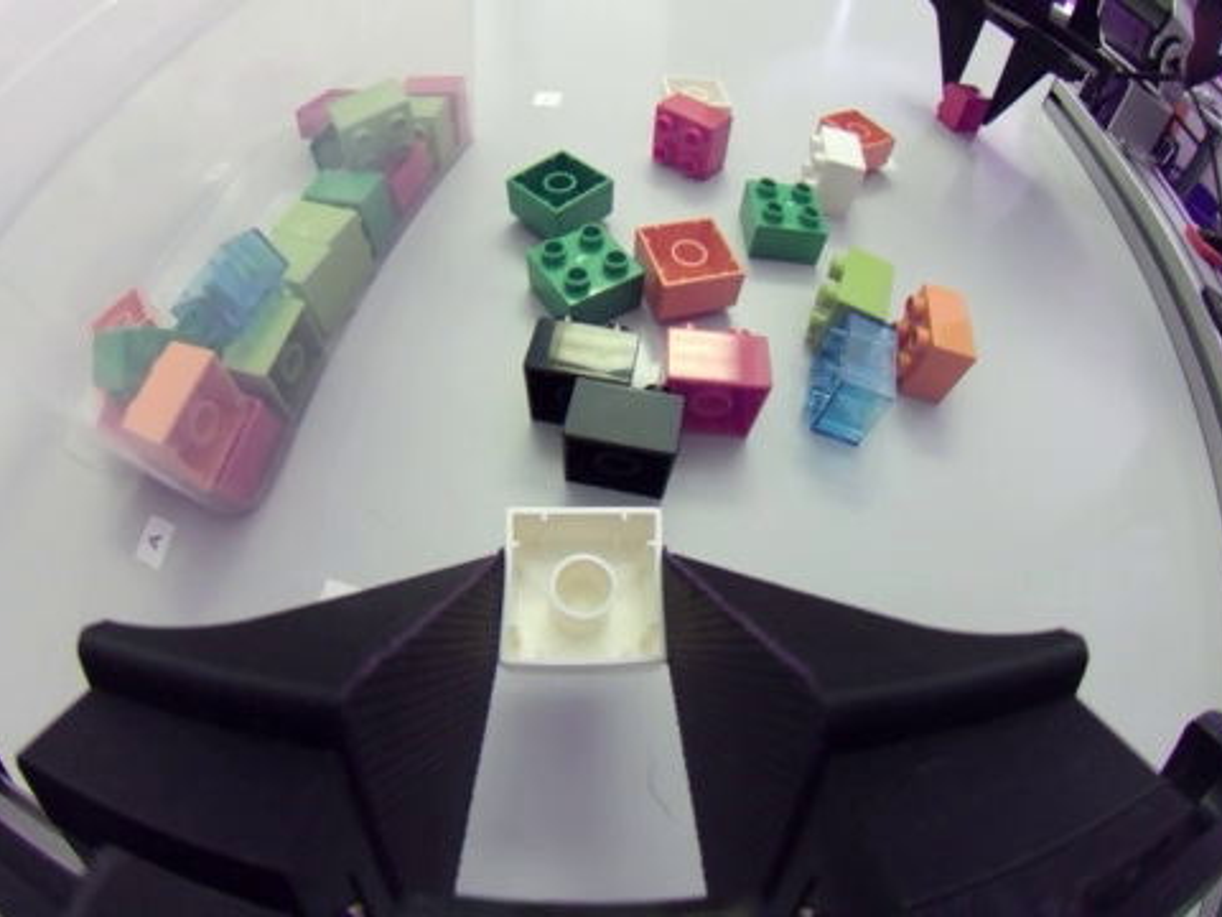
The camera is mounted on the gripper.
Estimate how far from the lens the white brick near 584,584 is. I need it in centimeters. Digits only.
11.4
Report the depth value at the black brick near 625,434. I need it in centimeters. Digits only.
15.3
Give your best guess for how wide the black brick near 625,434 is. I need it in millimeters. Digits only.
30
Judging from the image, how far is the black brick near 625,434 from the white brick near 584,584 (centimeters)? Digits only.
5.0
